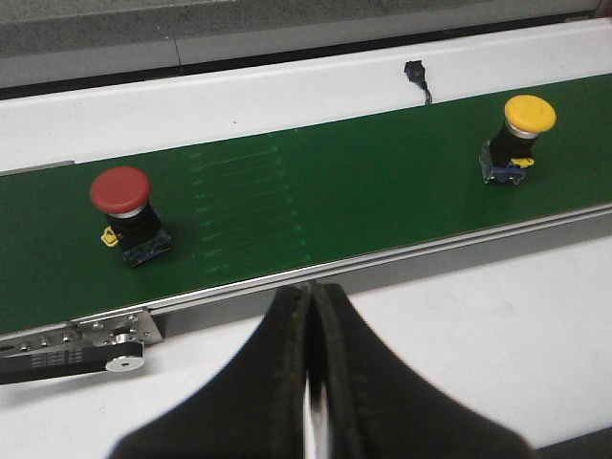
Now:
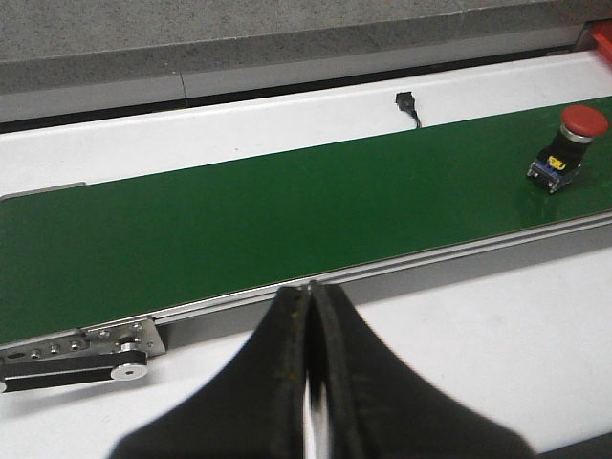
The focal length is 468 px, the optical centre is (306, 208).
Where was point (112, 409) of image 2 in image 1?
[108, 400]
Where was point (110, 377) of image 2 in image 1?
[105, 369]
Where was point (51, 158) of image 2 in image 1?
[37, 129]
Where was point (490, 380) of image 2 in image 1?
[498, 371]
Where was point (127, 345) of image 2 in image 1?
[122, 336]
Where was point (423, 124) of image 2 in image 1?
[433, 97]
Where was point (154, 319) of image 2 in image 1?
[150, 310]
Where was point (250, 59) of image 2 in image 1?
[249, 24]
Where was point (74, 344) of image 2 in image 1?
[65, 337]
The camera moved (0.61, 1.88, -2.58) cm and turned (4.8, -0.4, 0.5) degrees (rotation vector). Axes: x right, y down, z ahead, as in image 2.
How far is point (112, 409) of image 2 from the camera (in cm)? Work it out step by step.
In image 1: (108, 400)
Lens distortion: small
With the camera's turn undone = (108, 400) rotated by (-4.8, 0.4, -0.5) degrees = (106, 449)
Shift in y = 449 - 409 = 40 px
Pixels from centre = 449 - 208 = 241 px
Depth = (focal length × move down - pixels from centre × move ahead) / shift = (468 × 1.88 - 241 × (-2.58)) / 40 = (879.84 - (-621.78)) / 40 = 1501.62 / 40 = 37.5 cm
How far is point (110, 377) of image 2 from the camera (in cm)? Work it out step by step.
In image 1: (105, 369)
Lens distortion: small
With the camera's turn undone = (105, 369) rotated by (-4.8, 0.4, -0.5) degrees = (104, 416)
Shift in y = 416 - 377 = 39 px
Pixels from centre = 416 - 208 = 208 px
Depth = (focal length × move down - pixels from centre × move ahead) / shift = (468 × 1.88 - 208 × (-2.58)) / 39 = (879.84 - (-536.64)) / 39 = 1416.48 / 39 = 36.3 cm
